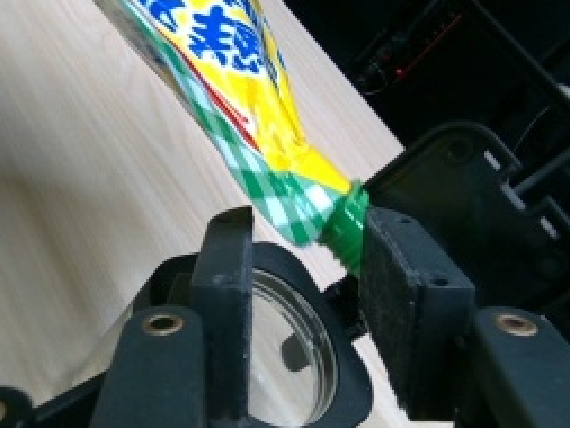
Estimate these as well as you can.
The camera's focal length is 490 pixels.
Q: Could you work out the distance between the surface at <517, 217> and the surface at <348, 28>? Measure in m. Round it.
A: 1.71 m
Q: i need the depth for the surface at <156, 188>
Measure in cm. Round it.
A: 30 cm
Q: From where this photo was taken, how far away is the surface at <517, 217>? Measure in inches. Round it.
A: 7 in
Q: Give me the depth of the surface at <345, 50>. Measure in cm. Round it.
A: 176 cm
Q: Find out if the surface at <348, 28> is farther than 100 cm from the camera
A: yep
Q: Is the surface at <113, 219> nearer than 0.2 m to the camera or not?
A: nope
